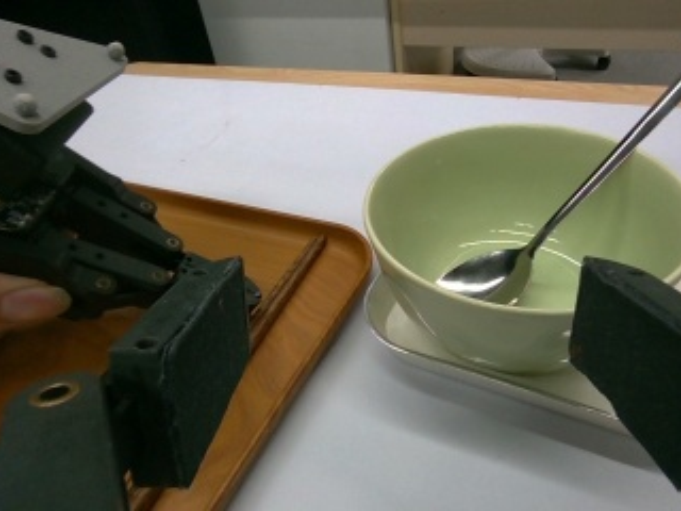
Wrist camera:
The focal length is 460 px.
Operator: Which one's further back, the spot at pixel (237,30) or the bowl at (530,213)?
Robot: spot at pixel (237,30)
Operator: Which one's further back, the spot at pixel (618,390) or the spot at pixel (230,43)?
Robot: spot at pixel (230,43)
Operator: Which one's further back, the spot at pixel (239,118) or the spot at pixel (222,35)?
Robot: spot at pixel (222,35)
